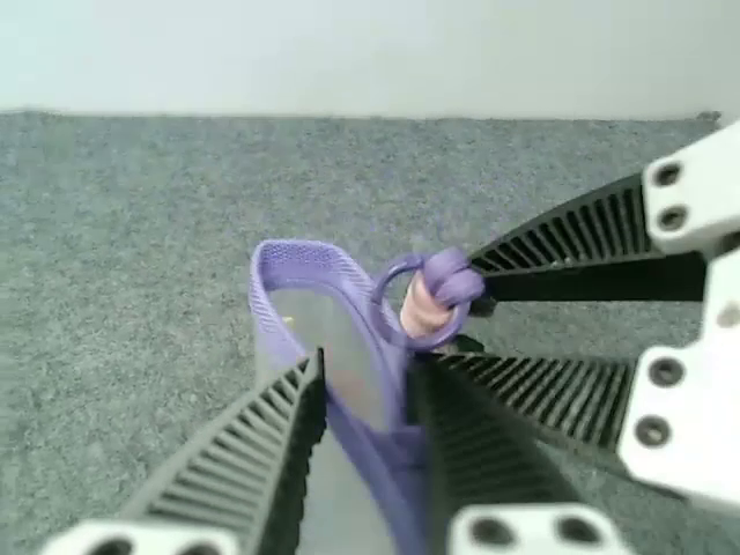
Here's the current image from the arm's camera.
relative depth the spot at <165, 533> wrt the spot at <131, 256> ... -12.8 inches.
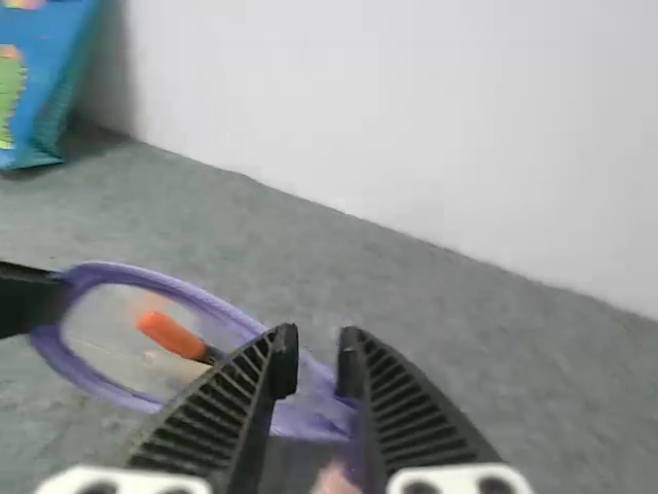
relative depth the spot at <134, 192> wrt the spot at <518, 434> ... 7.1 inches.
